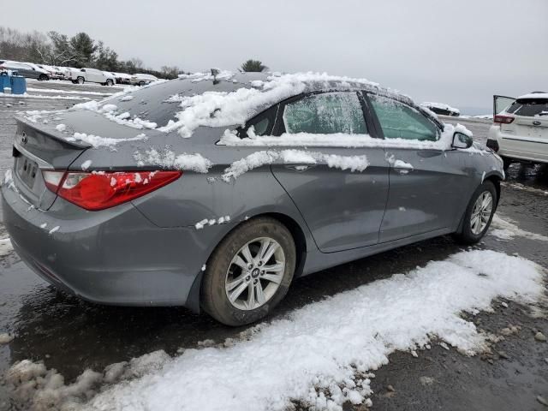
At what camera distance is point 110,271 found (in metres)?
2.21

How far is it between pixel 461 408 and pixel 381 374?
426mm

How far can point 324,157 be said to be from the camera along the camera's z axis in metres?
2.90

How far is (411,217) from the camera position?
3.66m

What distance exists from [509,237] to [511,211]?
1.56 m

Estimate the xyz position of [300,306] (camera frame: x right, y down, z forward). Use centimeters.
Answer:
(18, 72, 306)

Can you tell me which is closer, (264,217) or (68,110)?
(264,217)

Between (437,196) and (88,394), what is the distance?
3.12 metres

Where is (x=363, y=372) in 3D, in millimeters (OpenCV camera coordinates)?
(499, 928, 2410)

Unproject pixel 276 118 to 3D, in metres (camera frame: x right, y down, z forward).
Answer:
(0.02, -0.56, 2.78)

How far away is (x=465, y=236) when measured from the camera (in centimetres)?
449

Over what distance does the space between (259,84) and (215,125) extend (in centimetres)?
60

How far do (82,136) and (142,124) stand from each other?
381 mm

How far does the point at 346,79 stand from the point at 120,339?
2447 mm

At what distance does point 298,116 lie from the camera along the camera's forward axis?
9.52 ft

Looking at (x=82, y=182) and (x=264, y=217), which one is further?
(x=264, y=217)

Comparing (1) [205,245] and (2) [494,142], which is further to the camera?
(2) [494,142]

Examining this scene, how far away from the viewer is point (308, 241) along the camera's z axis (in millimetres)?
2910

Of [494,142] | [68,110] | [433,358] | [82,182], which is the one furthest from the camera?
[494,142]

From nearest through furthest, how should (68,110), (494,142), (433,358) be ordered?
(433,358), (68,110), (494,142)

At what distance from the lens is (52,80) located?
1725 inches

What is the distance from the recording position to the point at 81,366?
2.30 m

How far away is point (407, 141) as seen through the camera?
3615 millimetres
